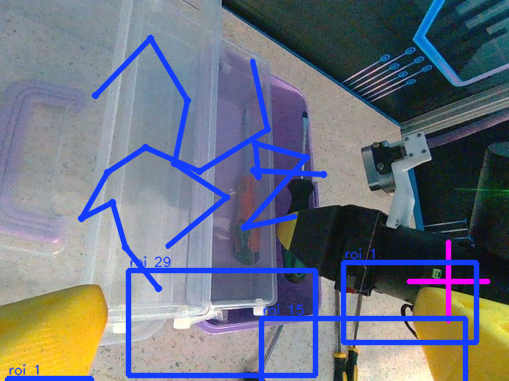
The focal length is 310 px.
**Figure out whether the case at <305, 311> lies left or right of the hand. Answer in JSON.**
{"value": "right"}

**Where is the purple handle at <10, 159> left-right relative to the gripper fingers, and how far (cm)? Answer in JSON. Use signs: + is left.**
{"left_cm": 19.0}

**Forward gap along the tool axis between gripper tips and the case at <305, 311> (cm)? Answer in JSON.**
{"value_cm": 15.5}

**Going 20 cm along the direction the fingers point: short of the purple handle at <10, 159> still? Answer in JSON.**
{"value": false}

